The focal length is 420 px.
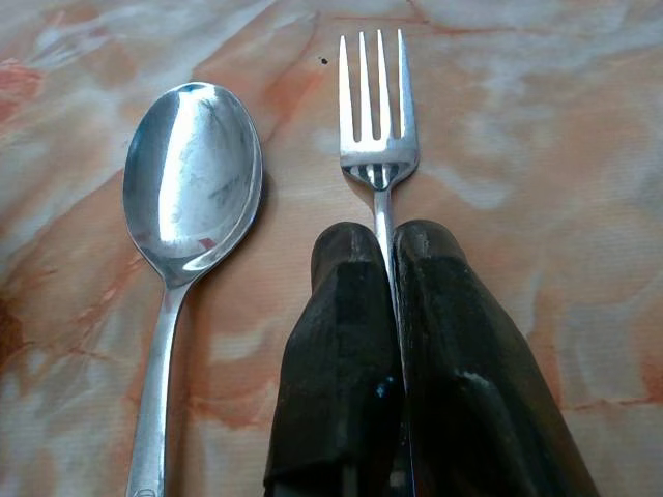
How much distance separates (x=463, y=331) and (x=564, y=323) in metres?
0.040

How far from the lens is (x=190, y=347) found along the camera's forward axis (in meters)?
0.096

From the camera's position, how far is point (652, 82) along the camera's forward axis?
118 mm

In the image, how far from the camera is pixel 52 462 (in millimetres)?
89

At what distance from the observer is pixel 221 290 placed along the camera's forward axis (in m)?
0.104

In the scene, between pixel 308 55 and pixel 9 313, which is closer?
pixel 9 313

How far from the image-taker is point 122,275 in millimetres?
111

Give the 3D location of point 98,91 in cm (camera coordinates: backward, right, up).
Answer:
(-15.9, -8.9, 5.9)

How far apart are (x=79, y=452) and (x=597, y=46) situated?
0.180 meters

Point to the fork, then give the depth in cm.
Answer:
(379, 153), 12.3 cm

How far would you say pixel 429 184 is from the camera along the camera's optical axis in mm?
112

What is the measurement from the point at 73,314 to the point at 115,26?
142 mm

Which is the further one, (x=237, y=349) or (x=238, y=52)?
(x=238, y=52)

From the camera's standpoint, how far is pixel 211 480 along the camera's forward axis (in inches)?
3.20

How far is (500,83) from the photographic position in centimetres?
12.7

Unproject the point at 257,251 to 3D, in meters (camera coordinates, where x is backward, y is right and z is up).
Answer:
(-0.107, -0.019, -0.002)

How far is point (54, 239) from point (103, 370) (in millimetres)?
47

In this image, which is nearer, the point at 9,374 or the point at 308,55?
the point at 9,374
